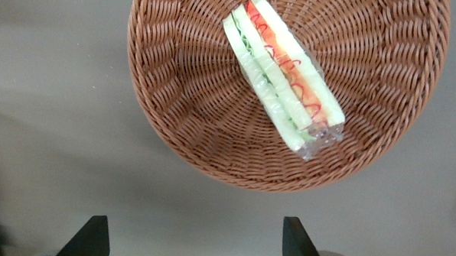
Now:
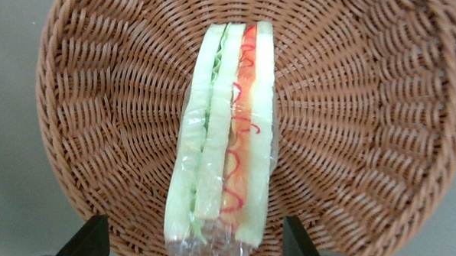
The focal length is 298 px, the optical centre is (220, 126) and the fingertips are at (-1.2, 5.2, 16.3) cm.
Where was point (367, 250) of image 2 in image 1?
[411, 101]
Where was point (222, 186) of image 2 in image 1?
[302, 105]
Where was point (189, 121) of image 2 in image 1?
[258, 86]
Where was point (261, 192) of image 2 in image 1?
[325, 92]
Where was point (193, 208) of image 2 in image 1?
[296, 126]
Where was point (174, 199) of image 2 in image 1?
[283, 130]
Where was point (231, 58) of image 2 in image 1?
[251, 32]
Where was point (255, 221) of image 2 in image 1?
[334, 109]
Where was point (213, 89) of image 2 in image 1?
[256, 58]
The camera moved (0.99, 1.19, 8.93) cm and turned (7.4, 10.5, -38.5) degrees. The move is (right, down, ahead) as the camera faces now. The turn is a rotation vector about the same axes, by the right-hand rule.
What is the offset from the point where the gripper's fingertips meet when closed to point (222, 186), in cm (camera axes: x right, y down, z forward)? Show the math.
In image 1: (302, 105)
Lens distortion: small, but the shift is too small to rely on once the turn is undone
Estimated depth: about 14.8 cm
Right of the camera = (x - centre x) * depth / focal length = (222 - 220) * 14.8 / 298 = 0.1 cm
Down from the camera = (y - centre y) * depth / focal length = (186 - 126) * 14.8 / 298 = 3.0 cm
Offset = (right, down, depth) - fingertips = (0.1, 3.0, 14.8) - (-1.2, 5.2, 16.3) = (1.3, -2.2, -1.5) cm
If I closed now, would that point be between the fingertips? no
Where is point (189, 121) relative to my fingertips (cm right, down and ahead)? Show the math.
In image 1: (258, 86)
Lens distortion: small
Without the rotation = (258, 86) rotated by (-7.4, -10.5, 38.5) degrees = (211, 136)
Shift in x = 211 - 189 = 22 px
Pixels from centre = 211 - 220 = -9 px
Depth = (focal length * move right - pixels from centre * move ahead) / shift = (298 * 0.99 - (-9) * 8.93) / 22 = (295.02 - (-80.37)) / 22 = 375.39 / 22 = 17.1 cm
Right of the camera = (x - centre x) * depth / focal length = (189 - 220) * 17.1 / 298 = -1.8 cm
Down from the camera = (y - centre y) * depth / focal length = (121 - 126) * 17.1 / 298 = -0.3 cm
Offset = (right, down, depth) - fingertips = (-1.8, -0.3, 17.1) - (-1.2, 5.2, 16.3) = (-0.6, -5.5, 0.8) cm
If I closed now, would that point be between the fingertips? no
